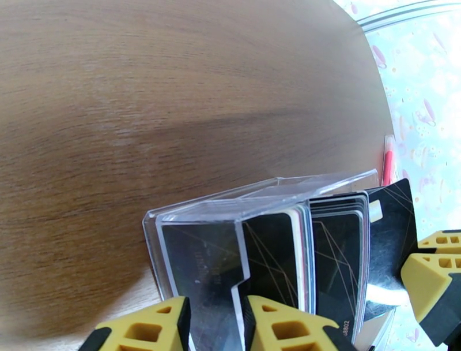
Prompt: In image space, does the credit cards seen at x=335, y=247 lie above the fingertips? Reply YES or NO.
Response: YES.

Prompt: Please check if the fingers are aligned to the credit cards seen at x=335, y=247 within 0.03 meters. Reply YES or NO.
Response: NO

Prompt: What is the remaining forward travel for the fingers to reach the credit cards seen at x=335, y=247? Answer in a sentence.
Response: In the pointing direction, the distance still to close between the jaws and the credit cards seen at x=335, y=247 is 10 millimeters.

